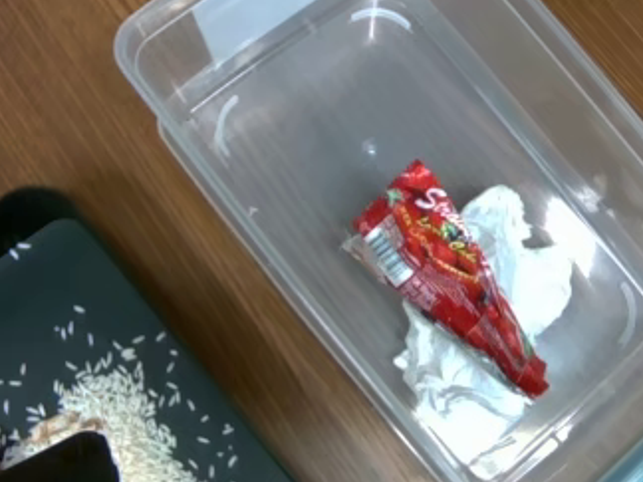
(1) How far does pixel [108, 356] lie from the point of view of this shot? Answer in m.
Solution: 0.390 m
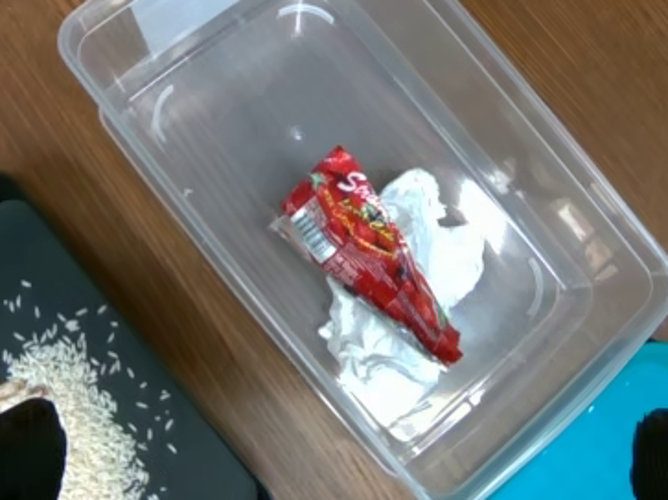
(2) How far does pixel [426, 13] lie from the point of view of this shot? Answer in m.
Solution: 0.343 m
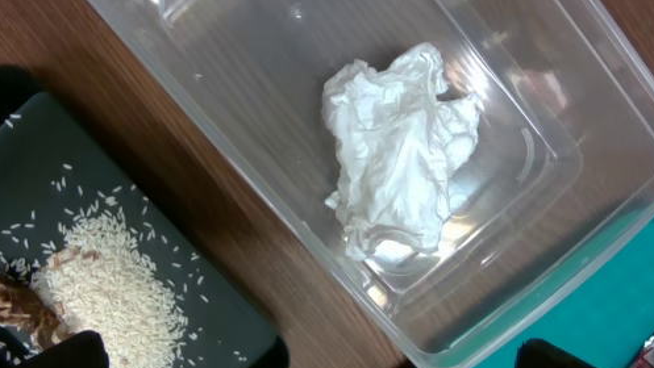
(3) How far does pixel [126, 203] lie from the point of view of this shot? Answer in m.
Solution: 0.300 m
